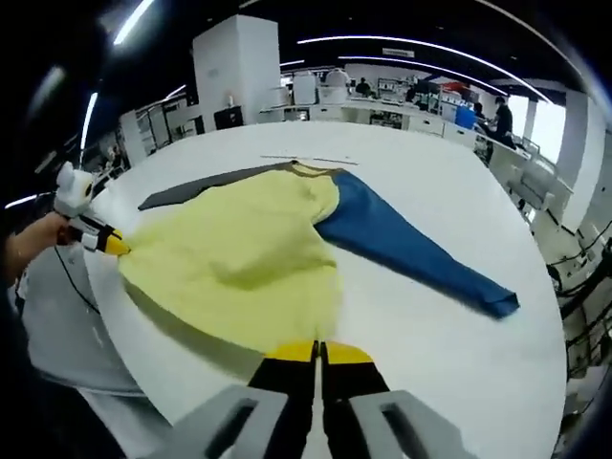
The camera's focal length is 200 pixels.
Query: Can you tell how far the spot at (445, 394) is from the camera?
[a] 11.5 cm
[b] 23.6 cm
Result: a
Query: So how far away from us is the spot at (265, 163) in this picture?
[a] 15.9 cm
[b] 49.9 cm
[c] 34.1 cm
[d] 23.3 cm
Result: b
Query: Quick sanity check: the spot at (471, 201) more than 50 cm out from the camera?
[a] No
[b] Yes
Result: a
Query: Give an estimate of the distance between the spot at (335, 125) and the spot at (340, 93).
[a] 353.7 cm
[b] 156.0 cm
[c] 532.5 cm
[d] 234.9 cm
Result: b
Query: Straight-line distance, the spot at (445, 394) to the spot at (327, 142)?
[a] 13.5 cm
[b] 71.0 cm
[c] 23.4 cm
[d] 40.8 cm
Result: b
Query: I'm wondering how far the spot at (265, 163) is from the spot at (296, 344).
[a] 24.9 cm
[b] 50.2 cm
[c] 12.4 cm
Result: b
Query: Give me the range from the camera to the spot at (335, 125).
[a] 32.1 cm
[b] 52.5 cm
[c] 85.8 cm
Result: c
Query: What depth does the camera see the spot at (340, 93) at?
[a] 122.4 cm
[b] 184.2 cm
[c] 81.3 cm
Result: b
